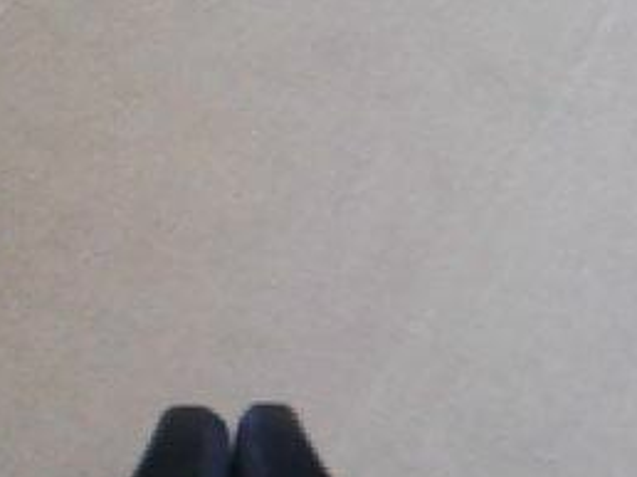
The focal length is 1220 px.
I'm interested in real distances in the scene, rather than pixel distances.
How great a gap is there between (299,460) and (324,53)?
0.844 feet

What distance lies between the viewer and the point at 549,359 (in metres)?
0.300

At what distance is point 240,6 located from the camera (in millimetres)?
362

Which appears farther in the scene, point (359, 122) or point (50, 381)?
point (359, 122)

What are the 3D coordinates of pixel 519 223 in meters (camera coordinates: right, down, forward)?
(0.052, -0.004, 0.323)

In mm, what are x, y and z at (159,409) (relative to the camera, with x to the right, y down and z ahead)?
(-37, 40, 285)

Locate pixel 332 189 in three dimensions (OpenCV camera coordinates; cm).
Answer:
(0.4, -1.3, 32.5)

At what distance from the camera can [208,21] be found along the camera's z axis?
35.8 centimetres

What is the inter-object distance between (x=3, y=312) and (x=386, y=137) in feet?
0.373

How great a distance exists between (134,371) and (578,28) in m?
0.170

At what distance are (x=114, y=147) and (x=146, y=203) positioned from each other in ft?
0.070

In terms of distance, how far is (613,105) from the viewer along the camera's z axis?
1.143ft

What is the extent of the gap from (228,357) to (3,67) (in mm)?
114

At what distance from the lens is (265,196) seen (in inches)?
12.67

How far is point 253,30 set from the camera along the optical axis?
1.168 feet

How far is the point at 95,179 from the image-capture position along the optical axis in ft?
1.054

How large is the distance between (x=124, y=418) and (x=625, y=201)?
14.3 cm

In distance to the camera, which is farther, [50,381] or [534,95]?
[534,95]

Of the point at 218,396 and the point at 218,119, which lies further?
the point at 218,119

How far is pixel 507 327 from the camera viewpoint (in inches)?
11.99

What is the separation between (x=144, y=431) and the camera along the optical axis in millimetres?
281
